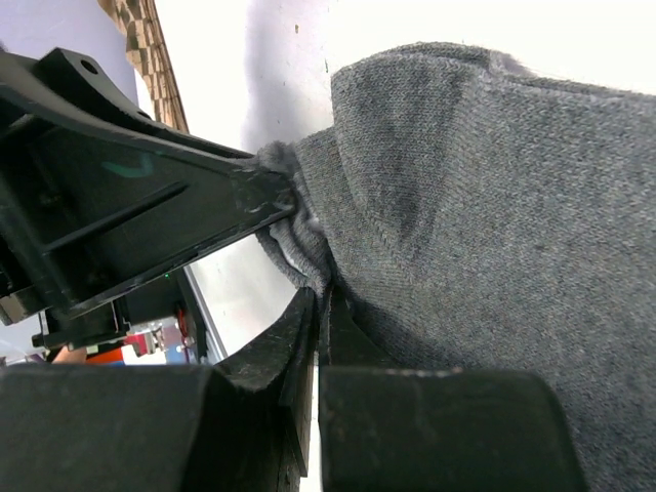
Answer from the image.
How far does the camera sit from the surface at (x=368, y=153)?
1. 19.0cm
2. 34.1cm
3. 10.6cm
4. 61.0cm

3. 10.6cm

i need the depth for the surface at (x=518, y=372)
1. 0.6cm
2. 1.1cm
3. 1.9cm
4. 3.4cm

4. 3.4cm

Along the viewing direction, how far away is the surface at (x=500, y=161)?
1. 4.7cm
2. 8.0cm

2. 8.0cm

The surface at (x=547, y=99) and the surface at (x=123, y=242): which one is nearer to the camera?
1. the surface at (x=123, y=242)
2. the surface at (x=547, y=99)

2. the surface at (x=547, y=99)

